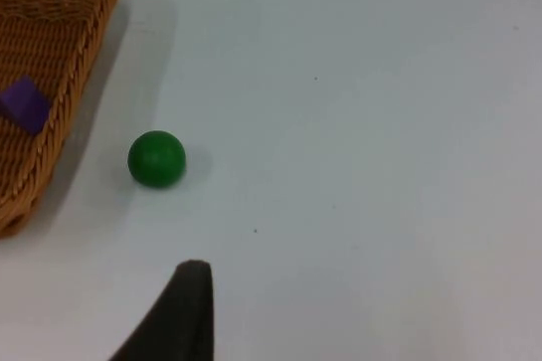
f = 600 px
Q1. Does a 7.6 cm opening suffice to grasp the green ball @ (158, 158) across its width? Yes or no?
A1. Yes

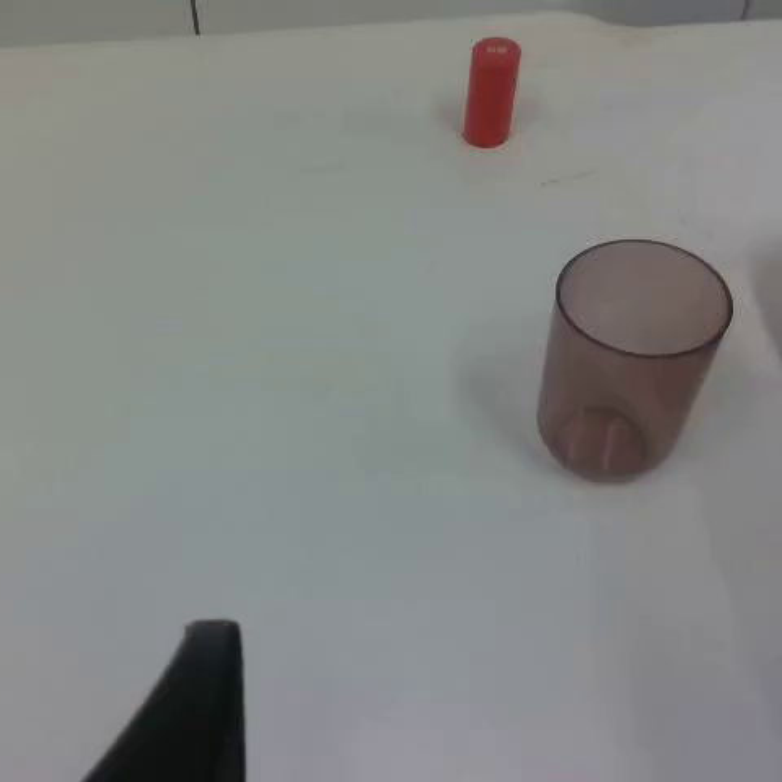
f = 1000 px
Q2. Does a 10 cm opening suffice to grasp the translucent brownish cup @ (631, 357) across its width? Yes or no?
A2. Yes

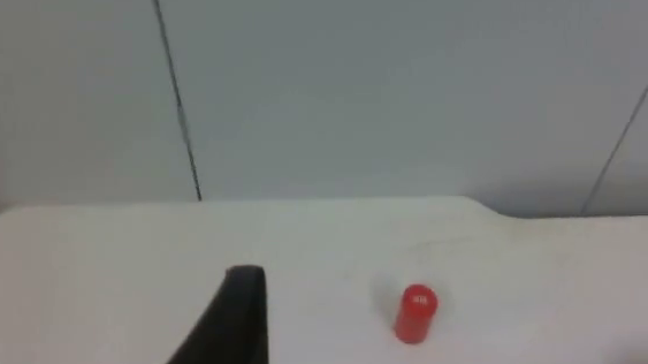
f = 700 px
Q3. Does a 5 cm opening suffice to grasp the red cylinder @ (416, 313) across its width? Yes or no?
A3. Yes

